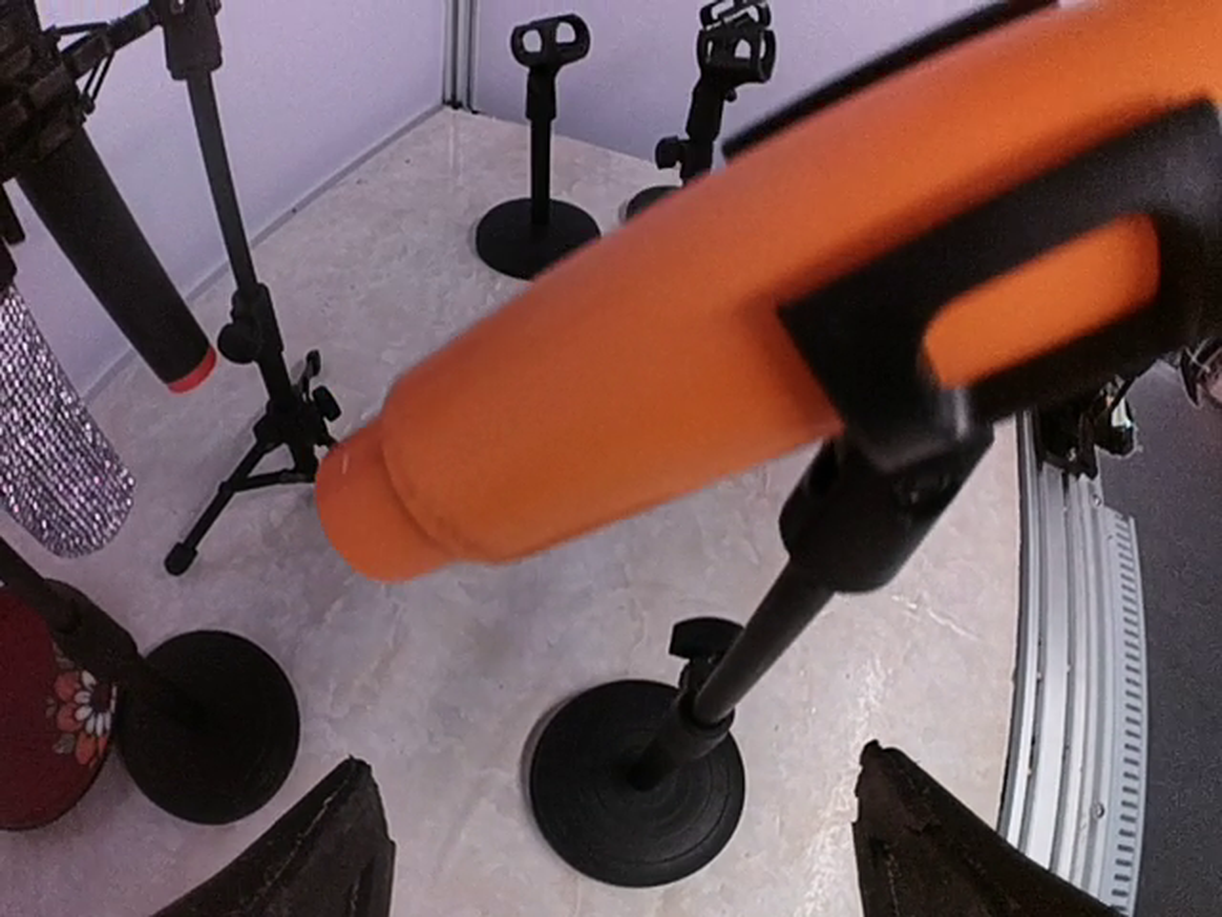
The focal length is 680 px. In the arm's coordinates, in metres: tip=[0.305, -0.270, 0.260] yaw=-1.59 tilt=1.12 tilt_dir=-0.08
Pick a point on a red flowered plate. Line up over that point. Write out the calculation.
Red flowered plate: at (58, 711)
Spot straight below the gripper: (554, 871)
Gap right in the picture ≈ -0.296 m
Gap up in the picture ≈ 0.040 m
Picture right, in the arm's axes = (cos(yaw), sin(yaw)) = (cos(-1.59), sin(-1.59)) = (-0.019, -1.000)
Picture up, in the arm's axes = (-sin(yaw), cos(yaw)) = (1.000, -0.019)
Move = gap right × picture right + gap up × picture up = -0.296 × (-0.019, -1.000) + 0.040 × (1.000, -0.019) = (0.046, 0.295) m
New position = tip + move = (0.305, -0.270) + (0.046, 0.295) = (0.351, 0.025) m
Distance to move = √(0.046² + 0.295²) = 0.299 m
Lined up before moving (within 0.02 m)? 0.299 ≥ 0.02, so no
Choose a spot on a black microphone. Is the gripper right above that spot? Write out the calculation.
Black microphone: at (104, 228)
Spot straight below the gripper: (554, 871)
Gap right in the picture ≈ -0.209 m
Gap up in the picture ≈ 0.191 m
Picture right, in the arm's axes = (cos(yaw), sin(yaw)) = (cos(-1.59), sin(-1.59)) = (-0.019, -1.000)
Picture up, in the arm's axes = (-sin(yaw), cos(yaw)) = (1.000, -0.019)
Move = gap right × picture right + gap up × picture up = -0.209 × (-0.019, -1.000) + 0.191 × (1.000, -0.019) = (0.195, 0.205) m
New position = tip + move = (0.305, -0.270) + (0.195, 0.205) = (0.500, -0.065) m
Distance to move = √(0.195² + 0.205²) = 0.283 m
Lined up (within 0.02 m)? 0.283 ≥ 0.02, so no
